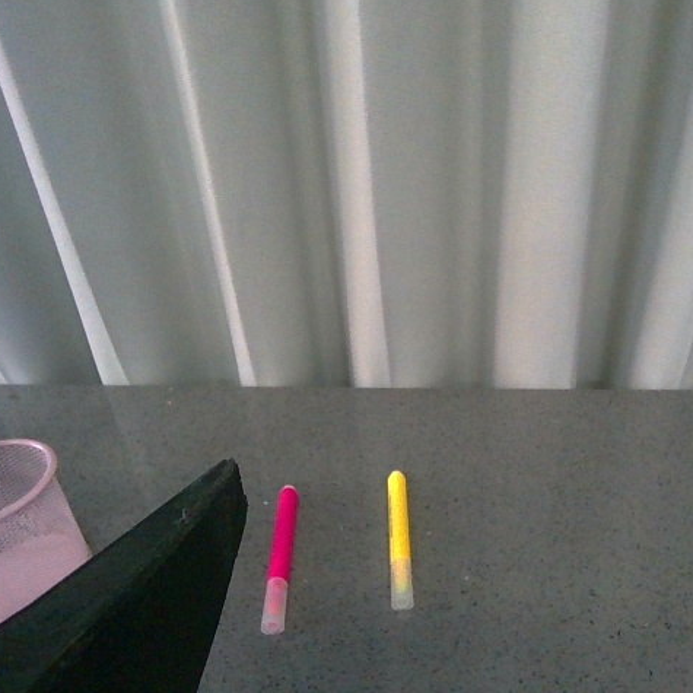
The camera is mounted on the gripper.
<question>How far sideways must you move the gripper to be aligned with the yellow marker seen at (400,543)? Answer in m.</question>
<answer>left by 0.028</answer>
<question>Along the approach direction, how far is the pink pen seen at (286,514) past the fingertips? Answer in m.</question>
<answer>0.265</answer>
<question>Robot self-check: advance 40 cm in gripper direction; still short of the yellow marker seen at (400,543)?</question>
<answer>no</answer>
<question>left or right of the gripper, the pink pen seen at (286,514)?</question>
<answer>left</answer>
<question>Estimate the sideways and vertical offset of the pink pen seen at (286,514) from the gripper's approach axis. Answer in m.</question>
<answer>left by 0.122, then down by 0.282</answer>
